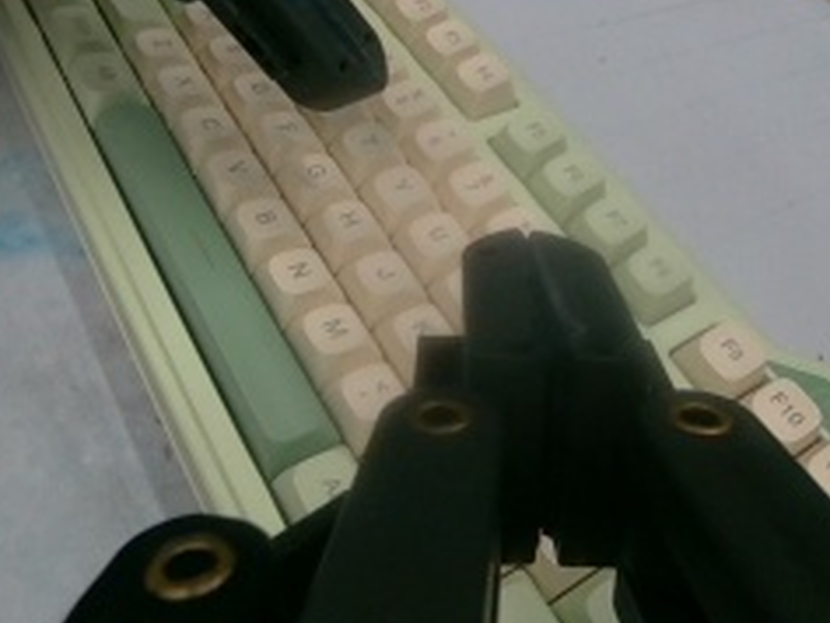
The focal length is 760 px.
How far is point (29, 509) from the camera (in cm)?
16.8
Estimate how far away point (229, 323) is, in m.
0.177
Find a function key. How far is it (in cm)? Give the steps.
Pixel: (779, 404)
Opposite edges: (764, 387), (813, 436)
Span in pixels = √((813 − 764)² + (436 − 387)²) = 69 px
Actual span ≈ 1.6 cm
Depth = focal length × actual span / span in pixels = 760 × 1.6 / 69 = 17.6 cm
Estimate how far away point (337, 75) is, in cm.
18.0
